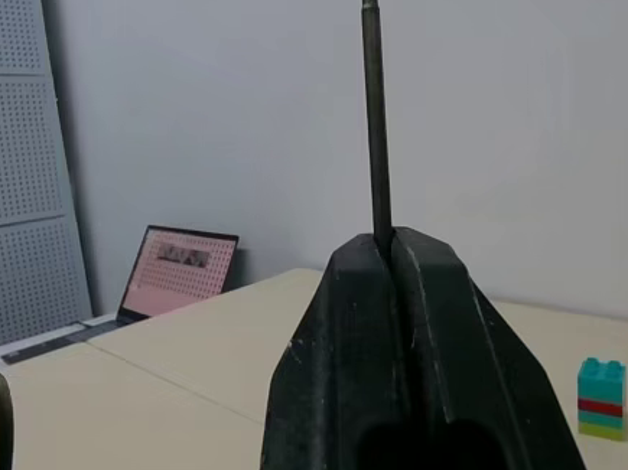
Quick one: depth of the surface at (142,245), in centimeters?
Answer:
128.8 cm
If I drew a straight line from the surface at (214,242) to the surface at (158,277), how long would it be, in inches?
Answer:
7.3 in
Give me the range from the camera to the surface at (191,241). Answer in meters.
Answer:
1.158 m
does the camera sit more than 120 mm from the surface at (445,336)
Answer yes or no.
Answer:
No
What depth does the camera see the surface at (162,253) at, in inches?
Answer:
48.1 in
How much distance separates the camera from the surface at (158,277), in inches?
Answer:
47.5 in
